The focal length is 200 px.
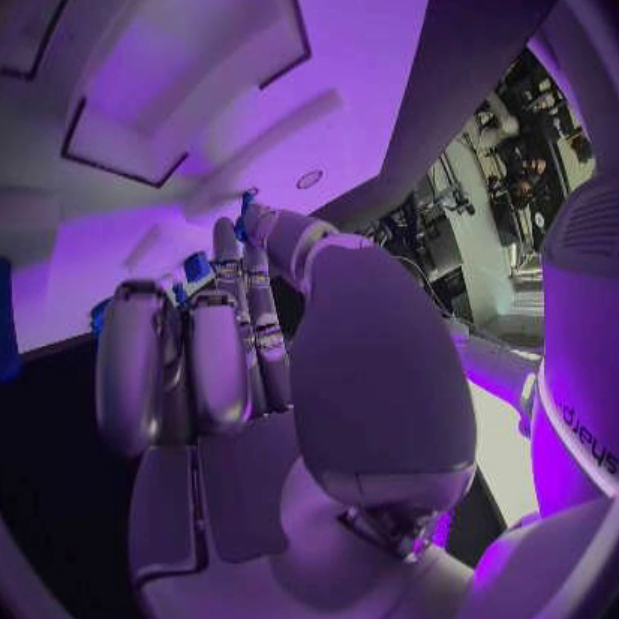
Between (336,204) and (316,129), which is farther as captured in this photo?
(336,204)

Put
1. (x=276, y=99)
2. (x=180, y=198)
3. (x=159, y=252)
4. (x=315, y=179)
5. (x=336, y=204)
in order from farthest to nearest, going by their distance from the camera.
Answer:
1. (x=336, y=204)
2. (x=315, y=179)
3. (x=159, y=252)
4. (x=180, y=198)
5. (x=276, y=99)

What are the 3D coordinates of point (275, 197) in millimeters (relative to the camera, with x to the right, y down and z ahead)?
(-28, -73, 151)

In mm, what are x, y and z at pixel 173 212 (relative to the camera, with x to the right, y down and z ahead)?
(-85, -48, 102)

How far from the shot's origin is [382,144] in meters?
0.16

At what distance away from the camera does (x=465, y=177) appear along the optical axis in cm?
192.8

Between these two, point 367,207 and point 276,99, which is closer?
point 276,99

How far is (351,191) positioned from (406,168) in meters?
0.10

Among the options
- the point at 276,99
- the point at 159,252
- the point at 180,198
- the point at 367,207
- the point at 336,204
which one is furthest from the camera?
the point at 367,207

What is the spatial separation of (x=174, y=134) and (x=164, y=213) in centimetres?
6.8

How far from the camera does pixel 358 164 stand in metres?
0.18

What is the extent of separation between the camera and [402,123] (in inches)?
5.38

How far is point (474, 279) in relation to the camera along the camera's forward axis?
2.28 m

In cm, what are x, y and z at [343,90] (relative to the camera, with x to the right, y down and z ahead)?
(2.0, -9.3, 8.1)

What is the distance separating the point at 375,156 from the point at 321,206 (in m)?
0.10

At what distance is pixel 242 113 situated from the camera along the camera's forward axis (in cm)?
6.9

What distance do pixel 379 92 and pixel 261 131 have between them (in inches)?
3.00

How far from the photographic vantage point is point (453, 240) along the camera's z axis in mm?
1166

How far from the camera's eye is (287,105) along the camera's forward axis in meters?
0.08

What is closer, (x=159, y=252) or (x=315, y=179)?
(x=159, y=252)

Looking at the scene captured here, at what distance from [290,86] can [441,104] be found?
0.526 feet

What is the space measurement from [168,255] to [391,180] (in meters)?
0.32

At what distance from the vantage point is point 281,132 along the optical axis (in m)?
0.09
